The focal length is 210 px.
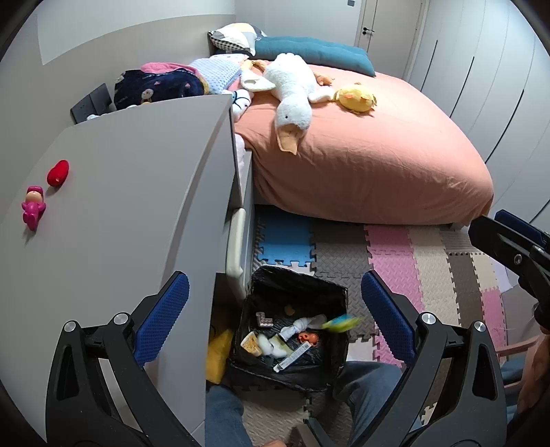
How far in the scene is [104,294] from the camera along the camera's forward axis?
0.405ft

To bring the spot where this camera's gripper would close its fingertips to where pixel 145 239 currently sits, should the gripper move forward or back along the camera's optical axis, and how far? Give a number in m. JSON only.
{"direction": "forward", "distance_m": 0.026}

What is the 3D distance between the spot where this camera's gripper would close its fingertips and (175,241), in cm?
9.3

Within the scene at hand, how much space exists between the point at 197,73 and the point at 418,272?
4.319 feet

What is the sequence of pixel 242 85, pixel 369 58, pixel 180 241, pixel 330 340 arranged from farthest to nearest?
pixel 369 58, pixel 242 85, pixel 330 340, pixel 180 241

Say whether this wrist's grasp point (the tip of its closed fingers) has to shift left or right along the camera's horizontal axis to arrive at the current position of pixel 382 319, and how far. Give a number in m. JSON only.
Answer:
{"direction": "right", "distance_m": 0.050}

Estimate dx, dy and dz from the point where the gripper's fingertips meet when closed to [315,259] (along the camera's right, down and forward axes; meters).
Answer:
(0.180, 0.154, 0.838)

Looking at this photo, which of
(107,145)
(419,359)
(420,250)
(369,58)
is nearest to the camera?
(419,359)

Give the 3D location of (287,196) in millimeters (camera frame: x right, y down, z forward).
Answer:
(46, -99, 904)

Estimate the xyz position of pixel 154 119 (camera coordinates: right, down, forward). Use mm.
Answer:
(-200, -163, 276)

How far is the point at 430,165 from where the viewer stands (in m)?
0.771

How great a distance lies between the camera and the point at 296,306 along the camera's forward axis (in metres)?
0.800

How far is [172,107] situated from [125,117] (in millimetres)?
108

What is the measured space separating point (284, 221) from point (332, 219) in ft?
0.799

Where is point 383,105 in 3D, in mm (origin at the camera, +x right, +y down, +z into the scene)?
(644, -690, 1029)

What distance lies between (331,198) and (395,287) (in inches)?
21.40

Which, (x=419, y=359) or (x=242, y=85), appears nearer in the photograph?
(x=419, y=359)

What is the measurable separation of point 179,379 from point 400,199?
1.054 metres

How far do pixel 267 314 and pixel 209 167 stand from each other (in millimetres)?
683

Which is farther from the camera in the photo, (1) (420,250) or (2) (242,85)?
(1) (420,250)

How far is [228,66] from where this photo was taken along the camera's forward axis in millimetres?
843

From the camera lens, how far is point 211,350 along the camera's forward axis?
0.623 m

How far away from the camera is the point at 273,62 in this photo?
0.923 metres

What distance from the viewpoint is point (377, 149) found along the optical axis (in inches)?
30.16

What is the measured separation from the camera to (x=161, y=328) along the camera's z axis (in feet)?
0.256

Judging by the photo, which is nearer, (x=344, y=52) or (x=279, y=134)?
(x=279, y=134)

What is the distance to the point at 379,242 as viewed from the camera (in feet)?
3.364
